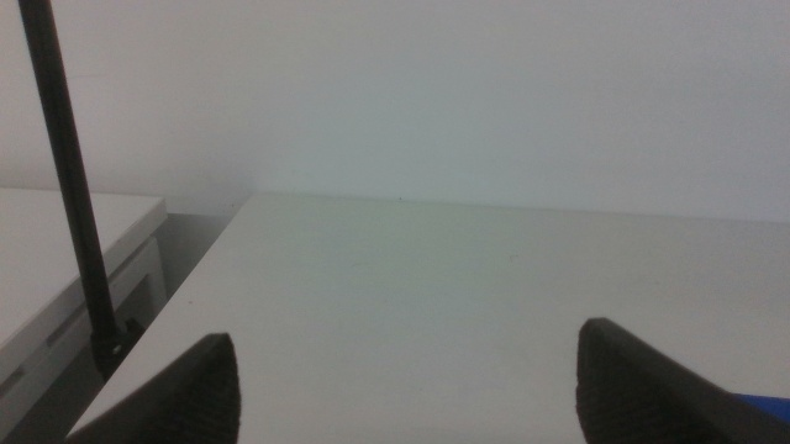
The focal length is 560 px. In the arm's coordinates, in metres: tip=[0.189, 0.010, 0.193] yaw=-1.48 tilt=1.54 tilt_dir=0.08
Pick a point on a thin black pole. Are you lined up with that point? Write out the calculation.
Thin black pole: pixel (68, 185)
Where the gripper would land if lowered straight down: below the image
Gap right in the image ≈ -0.254 m
Gap up in the image ≈ 0.324 m
Image right, in the arm's axes = (cos(yaw), sin(yaw)) = (cos(-1.48), sin(-1.48)) = (0.091, -0.996)
Image up, in the arm's axes = (-sin(yaw), cos(yaw)) = (0.996, 0.091)
Move = gap right × image right + gap up × image up = -0.254 × (0.091, -0.996) + 0.324 × (0.996, 0.091) = (0.300, 0.282) m
Target = tip + move = (0.189, 0.010) + (0.300, 0.282) = (0.489, 0.292) m
Length of the move = √(0.300² + 0.282²) = 0.412 m
Lined up (within 0.02 m)? 0.412 ≥ 0.02, so no
